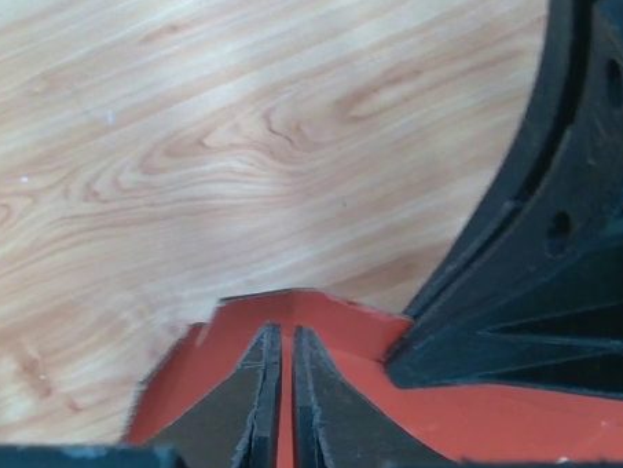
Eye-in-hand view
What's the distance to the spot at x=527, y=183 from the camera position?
Around 13.1 centimeters.
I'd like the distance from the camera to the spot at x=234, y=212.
Around 34.1 centimeters.
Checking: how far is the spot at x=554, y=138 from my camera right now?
Around 12.2 centimeters.
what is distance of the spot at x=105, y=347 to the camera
Around 34.6 centimeters.
